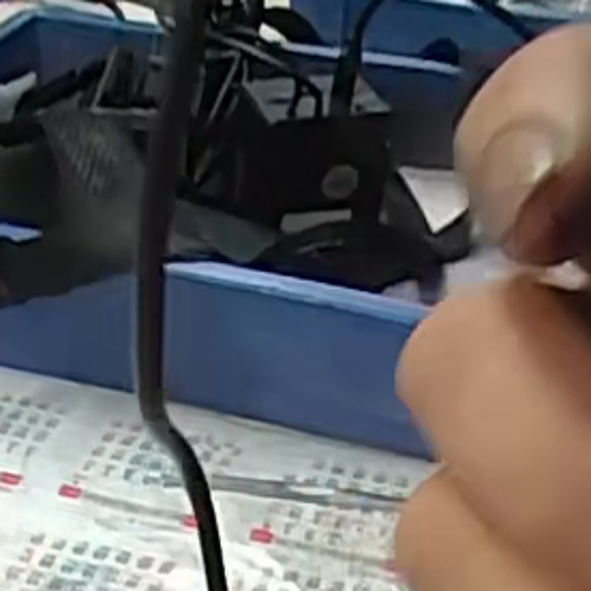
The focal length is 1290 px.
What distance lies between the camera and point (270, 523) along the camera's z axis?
50.3cm

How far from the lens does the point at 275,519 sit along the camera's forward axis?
505mm

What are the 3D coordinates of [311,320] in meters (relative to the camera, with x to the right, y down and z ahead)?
(0.006, 0.010, 0.513)

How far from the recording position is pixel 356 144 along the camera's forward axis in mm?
662

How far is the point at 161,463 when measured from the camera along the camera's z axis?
528mm

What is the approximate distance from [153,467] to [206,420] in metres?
0.04

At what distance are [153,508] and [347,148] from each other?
234 millimetres

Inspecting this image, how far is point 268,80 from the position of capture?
651 mm

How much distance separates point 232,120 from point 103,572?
0.28 m

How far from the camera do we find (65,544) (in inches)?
19.10

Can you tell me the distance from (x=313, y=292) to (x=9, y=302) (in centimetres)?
12.8

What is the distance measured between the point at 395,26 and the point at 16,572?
1.292 feet

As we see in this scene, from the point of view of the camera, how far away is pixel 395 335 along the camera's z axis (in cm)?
50.3

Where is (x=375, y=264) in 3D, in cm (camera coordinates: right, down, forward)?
(3.7, -1.4, 60.4)

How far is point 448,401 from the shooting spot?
145mm

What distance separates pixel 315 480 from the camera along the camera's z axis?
0.53m

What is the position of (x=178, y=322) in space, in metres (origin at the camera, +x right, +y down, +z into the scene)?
(-0.049, 0.011, 0.537)
